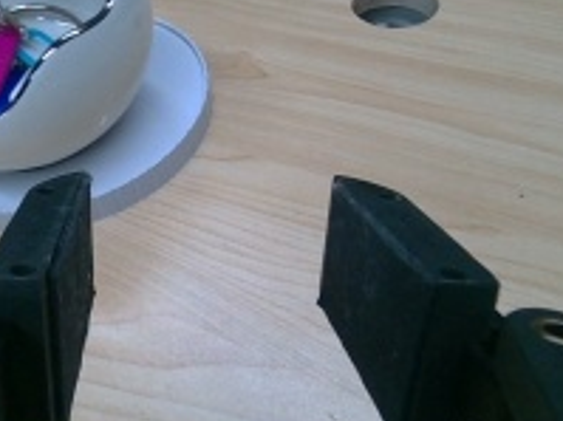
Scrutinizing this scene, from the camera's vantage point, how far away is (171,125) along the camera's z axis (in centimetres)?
30.1

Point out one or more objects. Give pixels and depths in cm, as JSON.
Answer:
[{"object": "jagged-rimmed white egg bowl", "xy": [43, 77], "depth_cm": 22.3}]

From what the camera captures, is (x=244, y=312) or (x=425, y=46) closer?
(x=244, y=312)

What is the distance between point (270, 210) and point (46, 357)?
215 millimetres

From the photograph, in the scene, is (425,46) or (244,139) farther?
(425,46)

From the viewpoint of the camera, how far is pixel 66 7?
0.312 metres

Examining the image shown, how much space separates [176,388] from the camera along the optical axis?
9.08 inches

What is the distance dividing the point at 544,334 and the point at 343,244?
3.4 centimetres

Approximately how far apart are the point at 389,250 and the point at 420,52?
0.291 m

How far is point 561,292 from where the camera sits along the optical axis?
25.9cm

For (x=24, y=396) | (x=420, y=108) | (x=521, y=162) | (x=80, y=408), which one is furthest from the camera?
(x=420, y=108)

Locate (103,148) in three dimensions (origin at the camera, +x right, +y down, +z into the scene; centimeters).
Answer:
(-8.7, -3.1, 29.2)

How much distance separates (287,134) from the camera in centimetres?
31.6

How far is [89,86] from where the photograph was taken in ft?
0.786

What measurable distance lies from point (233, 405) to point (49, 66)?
0.475 feet

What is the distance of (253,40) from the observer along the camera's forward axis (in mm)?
369

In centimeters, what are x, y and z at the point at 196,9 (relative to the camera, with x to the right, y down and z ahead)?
(-5.5, -13.0, 39.3)

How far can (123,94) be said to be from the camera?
0.854 ft
